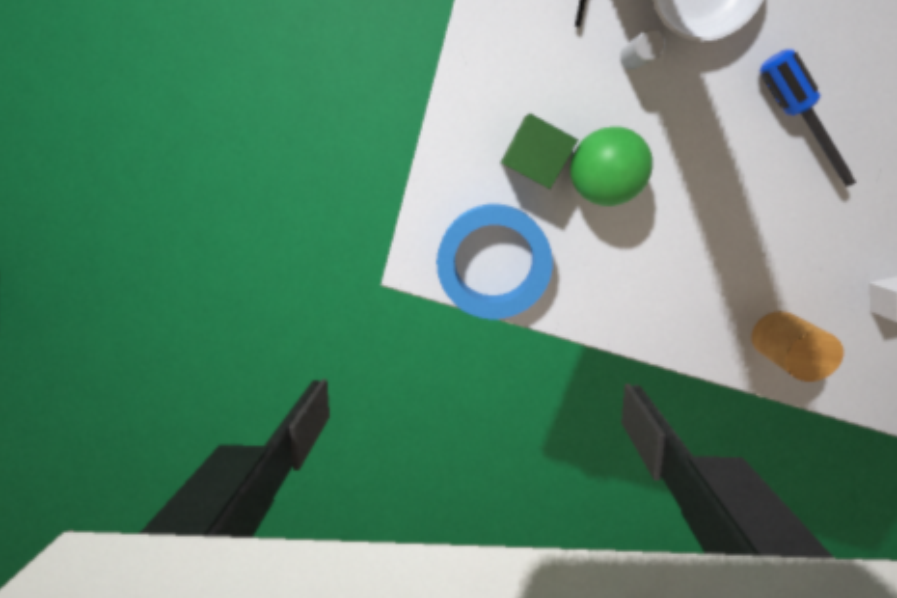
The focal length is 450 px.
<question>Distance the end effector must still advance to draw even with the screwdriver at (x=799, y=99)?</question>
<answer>25 cm forward.</answer>
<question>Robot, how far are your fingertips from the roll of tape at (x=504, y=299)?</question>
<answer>roughly 27 cm</answer>
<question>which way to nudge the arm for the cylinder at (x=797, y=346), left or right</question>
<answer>Right.</answer>
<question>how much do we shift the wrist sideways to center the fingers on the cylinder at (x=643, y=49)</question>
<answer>About 13 cm right.</answer>
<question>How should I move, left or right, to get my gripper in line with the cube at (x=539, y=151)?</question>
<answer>Going by the photo, right.</answer>
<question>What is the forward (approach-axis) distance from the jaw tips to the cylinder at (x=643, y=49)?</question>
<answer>Estimated 23 cm.</answer>
